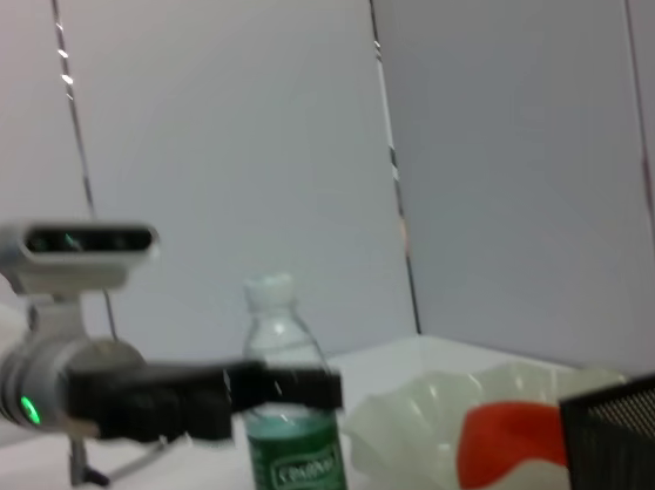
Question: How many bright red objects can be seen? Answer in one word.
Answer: One

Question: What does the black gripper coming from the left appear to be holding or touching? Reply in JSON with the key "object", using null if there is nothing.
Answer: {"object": "bottle"}

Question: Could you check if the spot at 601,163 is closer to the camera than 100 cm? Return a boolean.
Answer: true

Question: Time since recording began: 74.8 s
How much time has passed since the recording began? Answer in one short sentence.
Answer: 74.8 s have passed since the recording began.

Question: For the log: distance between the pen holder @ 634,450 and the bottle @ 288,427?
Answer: 20.5 cm

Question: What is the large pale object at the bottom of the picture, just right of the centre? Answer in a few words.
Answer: A white bowl with a wavy rim

